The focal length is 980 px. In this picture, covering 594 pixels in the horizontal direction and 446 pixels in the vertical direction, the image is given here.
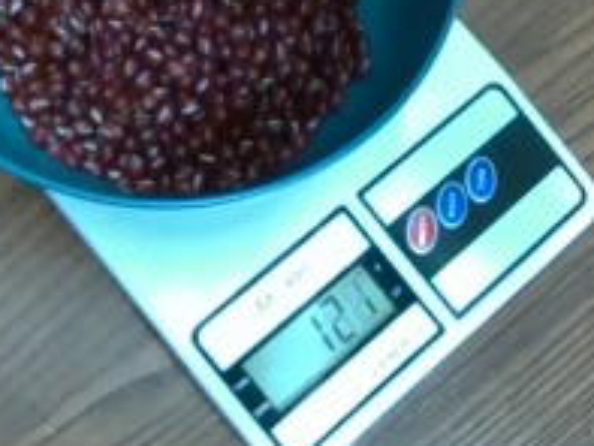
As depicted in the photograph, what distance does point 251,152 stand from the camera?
0.304 meters

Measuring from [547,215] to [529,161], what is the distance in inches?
0.80

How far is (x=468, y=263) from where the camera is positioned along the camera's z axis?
34.0 cm

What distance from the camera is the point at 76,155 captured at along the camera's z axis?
301 millimetres

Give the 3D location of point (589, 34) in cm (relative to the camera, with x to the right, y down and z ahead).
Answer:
(11.7, -7.5, 37.9)

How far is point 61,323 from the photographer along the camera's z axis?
342 millimetres

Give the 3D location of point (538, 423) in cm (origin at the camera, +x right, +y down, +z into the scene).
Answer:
(8.5, 7.0, 34.7)

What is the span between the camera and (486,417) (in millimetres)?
346

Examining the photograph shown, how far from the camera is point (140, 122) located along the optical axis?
30.1 centimetres

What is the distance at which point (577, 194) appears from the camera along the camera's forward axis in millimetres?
349

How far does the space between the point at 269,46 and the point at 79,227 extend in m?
0.086

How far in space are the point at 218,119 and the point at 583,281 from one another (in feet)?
0.495

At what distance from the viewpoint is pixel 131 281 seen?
32.5cm

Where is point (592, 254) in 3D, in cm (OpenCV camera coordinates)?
(11.0, 1.1, 36.1)

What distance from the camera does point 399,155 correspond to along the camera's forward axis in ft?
1.116

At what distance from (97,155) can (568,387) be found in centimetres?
18.3
